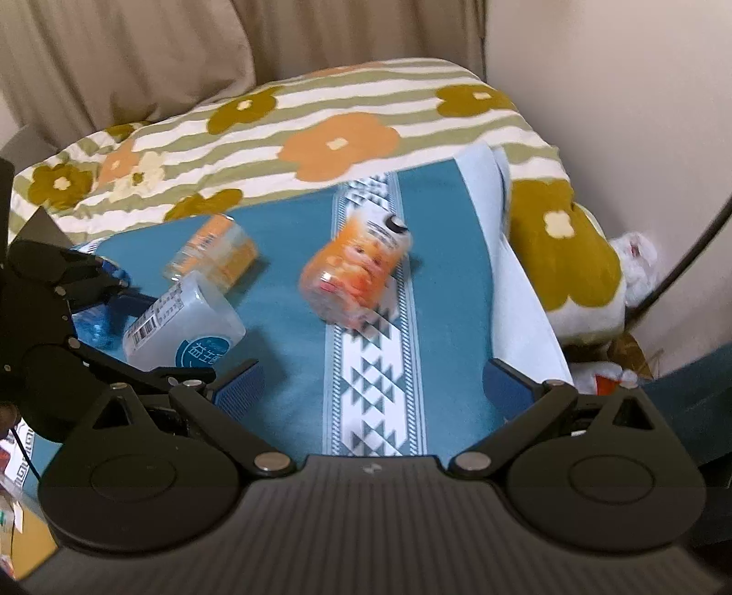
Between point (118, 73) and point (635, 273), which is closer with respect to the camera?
point (635, 273)

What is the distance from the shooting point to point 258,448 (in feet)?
0.203

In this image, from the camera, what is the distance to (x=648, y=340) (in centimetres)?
57.8

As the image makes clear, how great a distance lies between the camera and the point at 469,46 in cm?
104.8

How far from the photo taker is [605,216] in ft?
2.214

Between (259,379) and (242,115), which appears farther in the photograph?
(242,115)

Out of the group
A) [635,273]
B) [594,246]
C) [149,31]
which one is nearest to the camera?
[594,246]

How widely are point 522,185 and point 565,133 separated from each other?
454 mm

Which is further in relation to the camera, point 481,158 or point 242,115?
point 242,115

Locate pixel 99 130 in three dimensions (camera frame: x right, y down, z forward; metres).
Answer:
(-1.322, -0.748, 1.136)

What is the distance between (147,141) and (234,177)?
0.613 metres

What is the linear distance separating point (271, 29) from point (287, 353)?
1.327m

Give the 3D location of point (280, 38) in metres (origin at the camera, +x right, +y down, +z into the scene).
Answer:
(-0.355, -0.964, 1.049)

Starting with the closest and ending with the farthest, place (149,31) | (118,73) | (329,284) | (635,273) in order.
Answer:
1. (329,284)
2. (635,273)
3. (149,31)
4. (118,73)

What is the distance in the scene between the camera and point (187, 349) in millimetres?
186

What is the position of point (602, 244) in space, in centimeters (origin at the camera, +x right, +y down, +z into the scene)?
(35.5, -6.1, 43.4)

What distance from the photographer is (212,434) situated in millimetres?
64

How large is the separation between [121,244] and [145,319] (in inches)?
12.12

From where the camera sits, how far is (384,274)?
25.5 cm

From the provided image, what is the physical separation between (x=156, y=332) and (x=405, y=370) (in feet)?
0.569

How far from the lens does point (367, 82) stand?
93.3 cm

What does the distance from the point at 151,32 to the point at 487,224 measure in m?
1.454

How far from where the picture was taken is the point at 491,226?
0.292m
